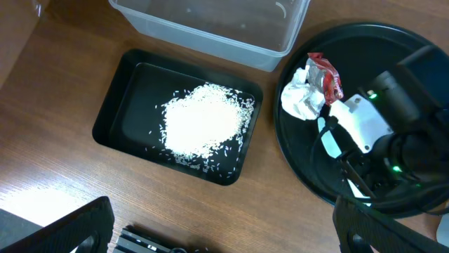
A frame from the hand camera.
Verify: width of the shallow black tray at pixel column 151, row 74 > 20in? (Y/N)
N

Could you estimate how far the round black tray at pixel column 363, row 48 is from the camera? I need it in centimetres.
44.8

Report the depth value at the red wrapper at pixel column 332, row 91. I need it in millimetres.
396

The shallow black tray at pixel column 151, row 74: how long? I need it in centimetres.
27.3

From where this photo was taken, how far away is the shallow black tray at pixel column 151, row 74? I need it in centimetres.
45.0

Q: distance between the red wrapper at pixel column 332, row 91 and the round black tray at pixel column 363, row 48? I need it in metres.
0.139

